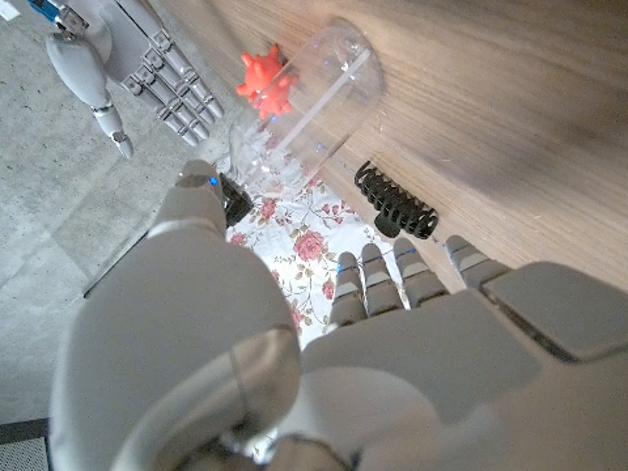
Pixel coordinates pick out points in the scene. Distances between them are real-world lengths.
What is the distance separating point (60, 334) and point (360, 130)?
4.559ft

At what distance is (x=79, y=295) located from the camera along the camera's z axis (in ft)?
3.592

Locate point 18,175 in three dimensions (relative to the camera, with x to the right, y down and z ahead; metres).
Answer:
(-0.774, -0.143, 0.805)

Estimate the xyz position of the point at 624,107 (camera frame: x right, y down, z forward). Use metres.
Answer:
(0.106, -0.040, 0.096)

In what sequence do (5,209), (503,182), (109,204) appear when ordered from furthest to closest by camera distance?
(109,204) > (5,209) > (503,182)

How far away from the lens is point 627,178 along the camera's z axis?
112 millimetres

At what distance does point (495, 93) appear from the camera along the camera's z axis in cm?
13.5

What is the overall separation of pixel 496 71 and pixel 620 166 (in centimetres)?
6.0

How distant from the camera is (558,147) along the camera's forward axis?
12.7 centimetres

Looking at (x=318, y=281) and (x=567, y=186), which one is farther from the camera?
(x=318, y=281)

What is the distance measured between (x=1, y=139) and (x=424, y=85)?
3.309 ft

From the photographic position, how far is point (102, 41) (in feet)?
1.073

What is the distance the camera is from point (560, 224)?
16.1cm

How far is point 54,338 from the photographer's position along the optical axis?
44.74 inches

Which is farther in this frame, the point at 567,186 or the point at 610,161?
the point at 567,186

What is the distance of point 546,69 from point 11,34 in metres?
0.981

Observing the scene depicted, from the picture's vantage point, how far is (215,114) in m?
0.433

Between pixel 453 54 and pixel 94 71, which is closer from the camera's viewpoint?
pixel 453 54

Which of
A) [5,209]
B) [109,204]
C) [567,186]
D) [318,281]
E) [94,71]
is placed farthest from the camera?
[109,204]

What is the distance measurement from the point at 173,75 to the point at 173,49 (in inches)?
1.14

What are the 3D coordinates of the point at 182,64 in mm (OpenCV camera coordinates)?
(-165, -198, 380)

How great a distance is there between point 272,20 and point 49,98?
778 mm

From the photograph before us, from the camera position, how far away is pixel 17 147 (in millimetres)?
770
